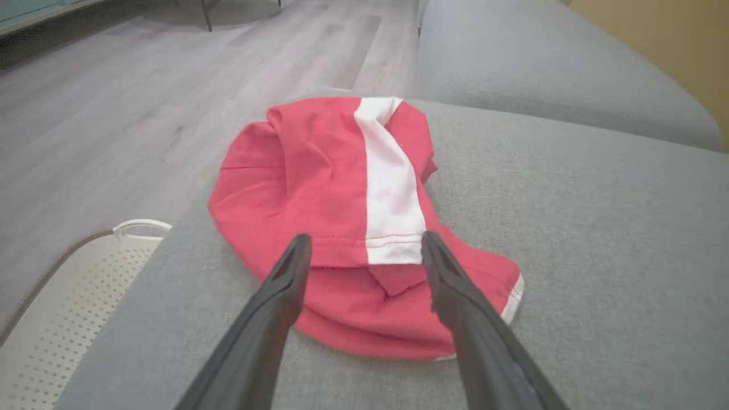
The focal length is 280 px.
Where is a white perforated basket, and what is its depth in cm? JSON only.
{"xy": [69, 302], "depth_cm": 42.8}
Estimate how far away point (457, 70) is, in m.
0.549
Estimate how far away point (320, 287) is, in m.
0.157
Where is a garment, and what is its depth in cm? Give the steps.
Location: (330, 171)
Opposite edges: (280, 105), (437, 360)
Size in pixels = √((437 - 280)² + (360 - 105)²) = 299 px
Physical size ≈ 18.0 cm
Distance = focal length · physical size / size in pixels = 280 · 18.0 / 299 = 16.9 cm
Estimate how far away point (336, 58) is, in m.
1.379
